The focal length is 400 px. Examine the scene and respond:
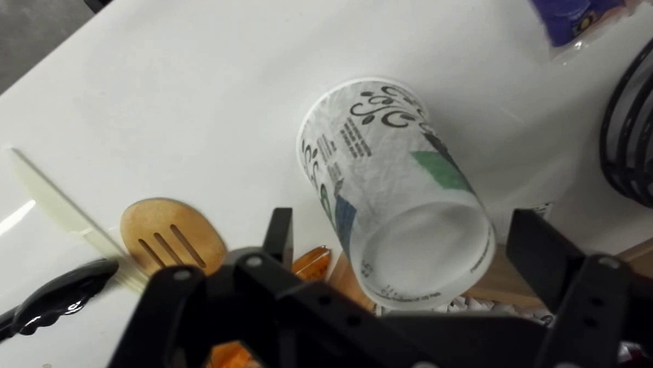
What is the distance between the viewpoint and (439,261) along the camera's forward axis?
17.9 cm

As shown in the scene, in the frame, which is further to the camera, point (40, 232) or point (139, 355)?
point (40, 232)

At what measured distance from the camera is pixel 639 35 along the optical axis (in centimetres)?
25.4

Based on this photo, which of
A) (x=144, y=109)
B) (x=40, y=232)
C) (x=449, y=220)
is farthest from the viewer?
(x=40, y=232)

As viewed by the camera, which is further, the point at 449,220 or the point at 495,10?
the point at 495,10

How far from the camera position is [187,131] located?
23.9 cm

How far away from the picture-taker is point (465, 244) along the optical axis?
6.89 inches

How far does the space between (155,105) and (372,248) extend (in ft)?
0.490

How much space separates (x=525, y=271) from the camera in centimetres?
14.8

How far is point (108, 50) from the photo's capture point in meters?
0.211

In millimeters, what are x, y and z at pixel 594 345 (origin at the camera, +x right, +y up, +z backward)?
(51, -31, -77)

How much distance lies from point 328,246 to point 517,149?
15.1cm

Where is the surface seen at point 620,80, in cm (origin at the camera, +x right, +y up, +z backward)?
(19.4, 6.8, -26.7)

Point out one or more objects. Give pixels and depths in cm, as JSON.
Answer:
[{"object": "white counter", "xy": [188, 125], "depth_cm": 23.7}, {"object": "single coffee cup", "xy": [391, 180], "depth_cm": 17.3}]

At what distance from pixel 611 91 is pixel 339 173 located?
0.679 ft

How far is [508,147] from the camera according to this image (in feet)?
0.922

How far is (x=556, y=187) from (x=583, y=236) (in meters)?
0.066

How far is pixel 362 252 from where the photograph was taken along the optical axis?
16.9cm
